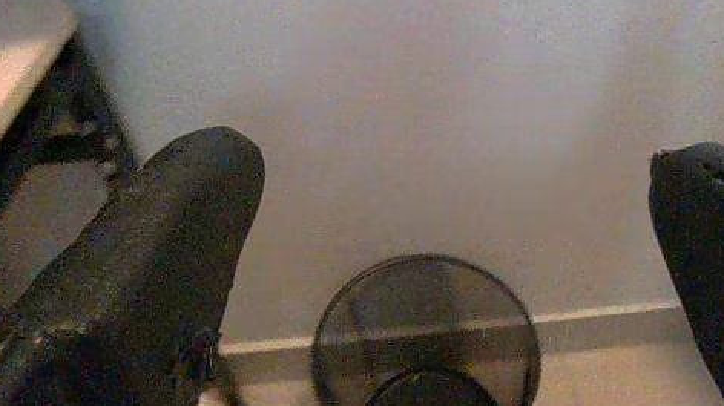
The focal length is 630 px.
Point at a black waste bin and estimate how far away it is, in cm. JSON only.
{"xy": [425, 350], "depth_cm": 91.9}
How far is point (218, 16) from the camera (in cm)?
56.8
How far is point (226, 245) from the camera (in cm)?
8.5
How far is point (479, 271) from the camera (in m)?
0.836
